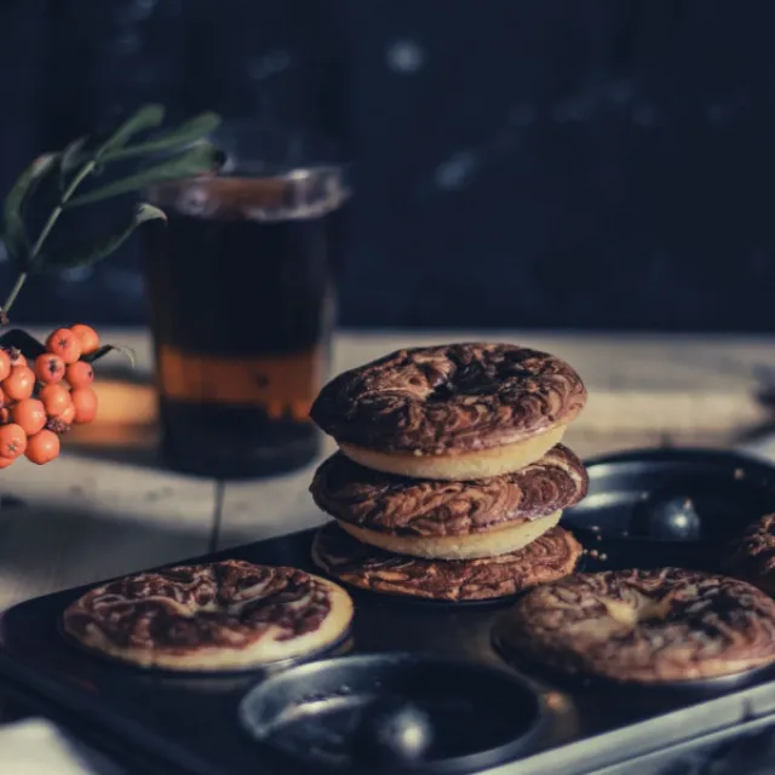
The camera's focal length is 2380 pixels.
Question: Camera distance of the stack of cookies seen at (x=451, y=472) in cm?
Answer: The distance from the camera to the stack of cookies seen at (x=451, y=472) is 66.2cm.

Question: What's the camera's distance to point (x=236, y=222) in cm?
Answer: The z-distance from the camera to point (x=236, y=222) is 82.0cm.

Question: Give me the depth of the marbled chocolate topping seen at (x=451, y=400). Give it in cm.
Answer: The marbled chocolate topping seen at (x=451, y=400) is at a depth of 67.7cm.

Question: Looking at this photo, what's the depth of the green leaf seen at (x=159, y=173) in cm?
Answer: Measured from the camera, the green leaf seen at (x=159, y=173) is 76.3cm away.

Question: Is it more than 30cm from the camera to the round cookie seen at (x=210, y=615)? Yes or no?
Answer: yes

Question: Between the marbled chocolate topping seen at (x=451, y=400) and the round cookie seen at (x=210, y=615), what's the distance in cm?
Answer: Straight-line distance, the marbled chocolate topping seen at (x=451, y=400) to the round cookie seen at (x=210, y=615): 9.5cm.

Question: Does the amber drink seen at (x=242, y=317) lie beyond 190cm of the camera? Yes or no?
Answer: no

